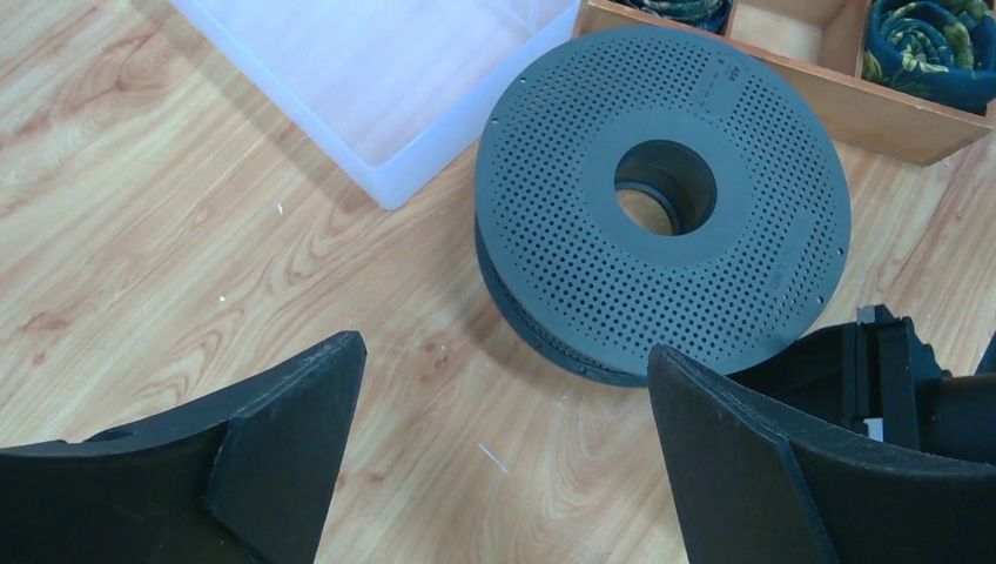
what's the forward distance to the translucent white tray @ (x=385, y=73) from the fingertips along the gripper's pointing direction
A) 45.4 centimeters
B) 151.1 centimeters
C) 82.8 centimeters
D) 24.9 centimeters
D
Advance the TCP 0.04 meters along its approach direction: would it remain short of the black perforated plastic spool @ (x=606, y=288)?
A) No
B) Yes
B
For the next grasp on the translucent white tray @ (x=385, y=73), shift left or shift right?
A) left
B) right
A
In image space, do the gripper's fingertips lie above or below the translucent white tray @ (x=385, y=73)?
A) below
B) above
A
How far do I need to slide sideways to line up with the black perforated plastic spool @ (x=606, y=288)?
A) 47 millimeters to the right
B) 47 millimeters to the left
A
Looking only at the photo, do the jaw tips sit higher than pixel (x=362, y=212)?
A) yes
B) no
B
